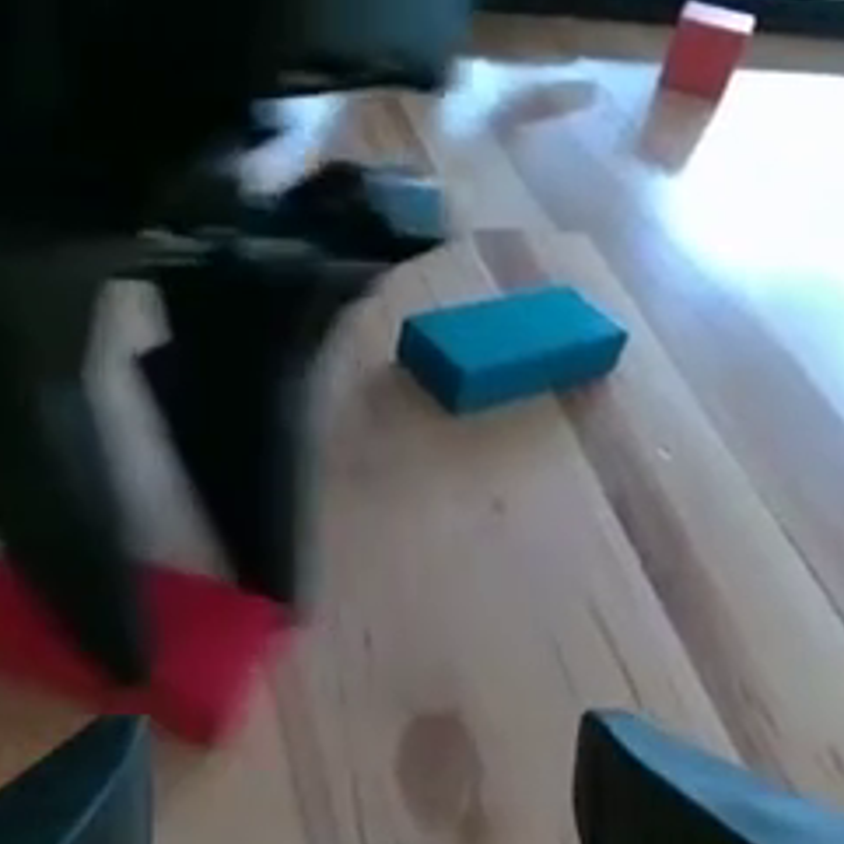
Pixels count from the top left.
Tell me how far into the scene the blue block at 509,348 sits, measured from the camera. About 12.2 in
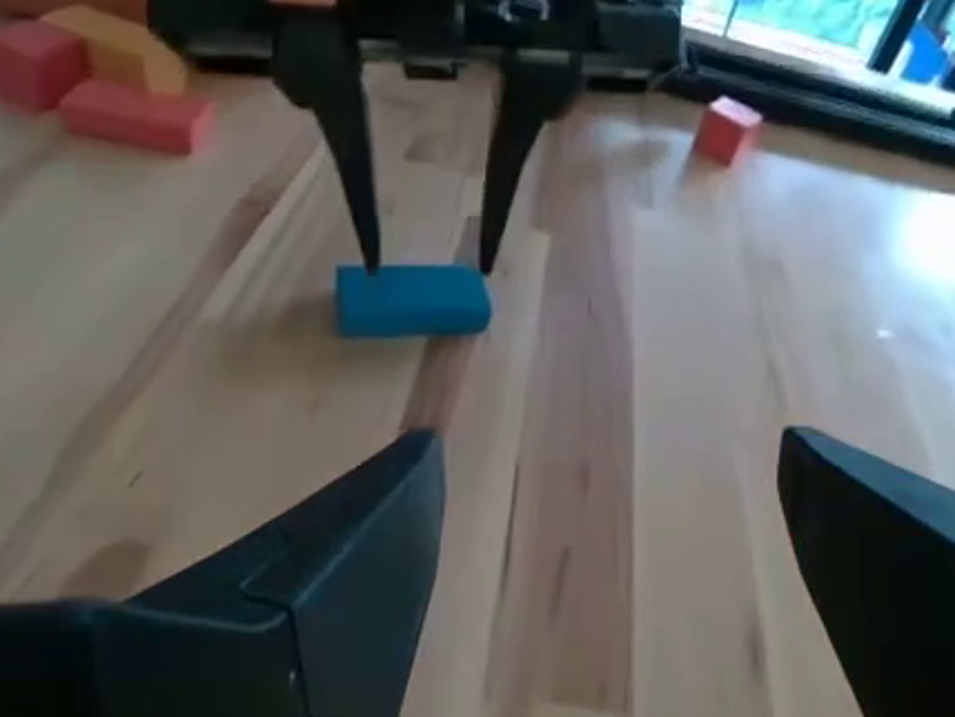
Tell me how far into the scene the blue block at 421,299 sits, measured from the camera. About 11.6 in
